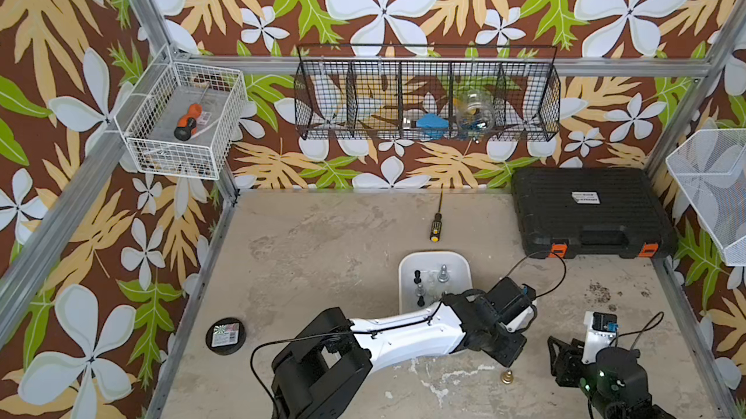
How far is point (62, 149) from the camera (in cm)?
66.2
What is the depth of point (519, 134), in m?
1.120
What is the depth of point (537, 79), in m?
0.959
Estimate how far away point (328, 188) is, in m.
1.267
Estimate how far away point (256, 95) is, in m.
1.031
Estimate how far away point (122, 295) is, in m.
0.809
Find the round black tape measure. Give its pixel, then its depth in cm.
(224, 335), 93.2 cm
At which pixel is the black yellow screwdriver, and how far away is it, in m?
(435, 235), 1.111 m
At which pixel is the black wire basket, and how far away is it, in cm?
(489, 94), 99.2 cm
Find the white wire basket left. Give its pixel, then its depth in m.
(149, 118), 0.835 m
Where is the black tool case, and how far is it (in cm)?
(573, 212), 111.1 cm
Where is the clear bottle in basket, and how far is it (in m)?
(475, 116), 0.987 m
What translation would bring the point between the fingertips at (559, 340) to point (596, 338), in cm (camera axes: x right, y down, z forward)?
2.8, -2.9, -10.4
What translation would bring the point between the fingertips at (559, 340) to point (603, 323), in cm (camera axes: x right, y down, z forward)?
3.2, -5.9, -12.3
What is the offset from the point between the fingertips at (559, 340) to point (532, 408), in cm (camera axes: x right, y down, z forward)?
-5.1, 14.1, 1.3
